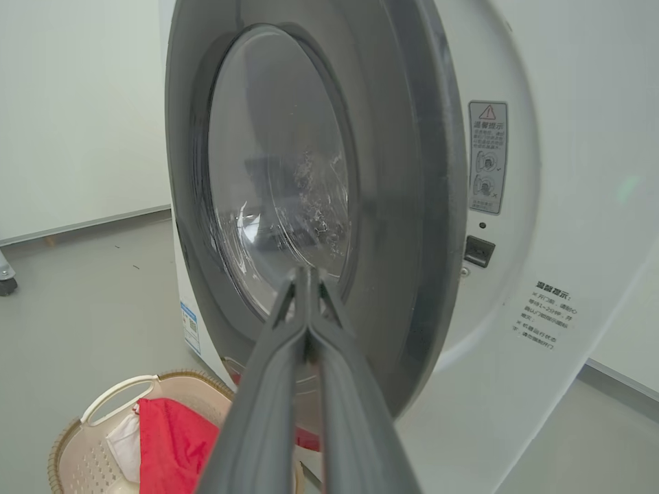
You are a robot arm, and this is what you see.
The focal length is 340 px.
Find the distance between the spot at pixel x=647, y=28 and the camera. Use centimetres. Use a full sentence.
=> The spot at pixel x=647, y=28 lies at roughly 18.8 centimetres from the camera.
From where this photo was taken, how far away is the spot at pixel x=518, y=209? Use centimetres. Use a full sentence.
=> The camera is separated from the spot at pixel x=518, y=209 by 25.0 centimetres.
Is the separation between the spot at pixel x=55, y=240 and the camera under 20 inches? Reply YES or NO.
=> NO
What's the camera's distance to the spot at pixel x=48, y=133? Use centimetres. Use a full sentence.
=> The spot at pixel x=48, y=133 appears at a camera distance of 93.0 centimetres.
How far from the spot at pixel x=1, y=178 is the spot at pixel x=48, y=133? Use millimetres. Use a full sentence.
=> The 3D distance between the spot at pixel x=48, y=133 and the spot at pixel x=1, y=178 comes to 189 millimetres.
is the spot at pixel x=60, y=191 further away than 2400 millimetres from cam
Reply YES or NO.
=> NO
